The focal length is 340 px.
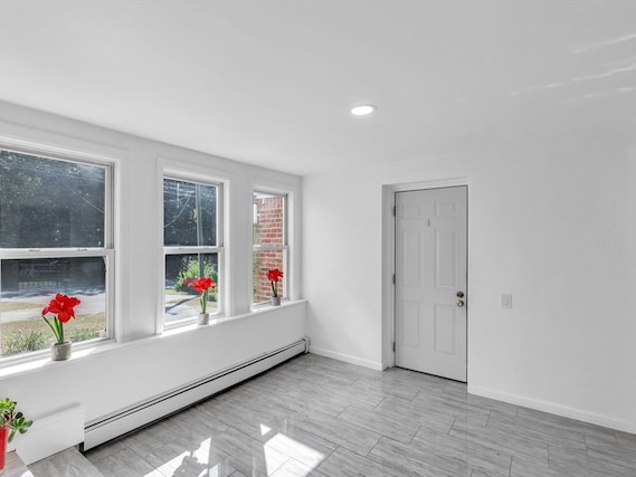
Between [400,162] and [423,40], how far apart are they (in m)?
2.38

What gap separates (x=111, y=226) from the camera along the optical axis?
266 centimetres

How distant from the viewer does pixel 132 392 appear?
2587mm

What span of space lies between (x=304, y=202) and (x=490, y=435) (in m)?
3.11

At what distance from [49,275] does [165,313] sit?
39.0 inches

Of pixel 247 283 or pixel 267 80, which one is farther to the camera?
pixel 247 283

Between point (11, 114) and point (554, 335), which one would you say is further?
point (554, 335)

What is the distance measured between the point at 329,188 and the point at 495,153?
1.86 meters

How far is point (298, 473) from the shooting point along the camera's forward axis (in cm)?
222

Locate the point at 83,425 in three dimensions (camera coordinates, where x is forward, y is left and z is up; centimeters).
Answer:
(222, 156, -124)

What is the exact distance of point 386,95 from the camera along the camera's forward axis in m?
2.03

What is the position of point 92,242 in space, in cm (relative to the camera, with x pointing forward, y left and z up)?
(256, 173, -3)

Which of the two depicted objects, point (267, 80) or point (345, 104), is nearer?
point (267, 80)

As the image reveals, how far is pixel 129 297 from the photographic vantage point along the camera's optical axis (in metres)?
2.67

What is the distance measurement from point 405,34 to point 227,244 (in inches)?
106

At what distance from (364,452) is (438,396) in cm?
120

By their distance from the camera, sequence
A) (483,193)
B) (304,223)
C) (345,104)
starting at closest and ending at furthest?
(345,104) → (483,193) → (304,223)

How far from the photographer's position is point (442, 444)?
101 inches

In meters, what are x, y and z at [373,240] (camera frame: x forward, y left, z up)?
(4.00, -0.64, -0.03)

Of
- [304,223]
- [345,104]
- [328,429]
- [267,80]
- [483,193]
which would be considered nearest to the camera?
[267,80]

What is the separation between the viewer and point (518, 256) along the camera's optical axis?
318 cm

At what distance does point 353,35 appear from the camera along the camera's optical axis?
4.64 feet

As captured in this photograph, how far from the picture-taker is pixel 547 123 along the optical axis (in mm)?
2584
